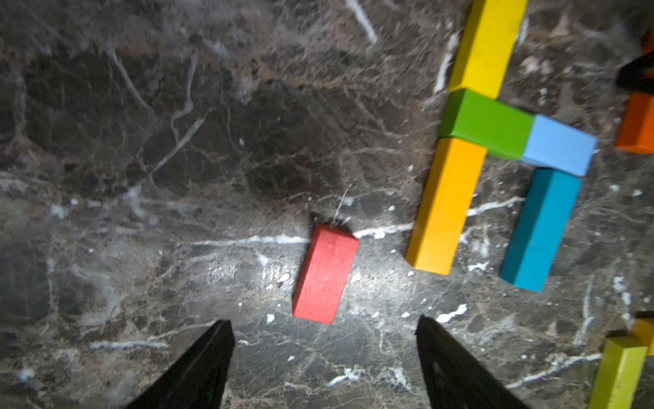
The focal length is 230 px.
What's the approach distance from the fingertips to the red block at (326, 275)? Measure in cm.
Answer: 5.5 centimeters.
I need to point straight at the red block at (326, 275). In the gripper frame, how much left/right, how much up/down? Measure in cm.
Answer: Right: 0.3 centimeters, down: 2.6 centimeters.
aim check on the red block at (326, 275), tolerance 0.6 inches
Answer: No.
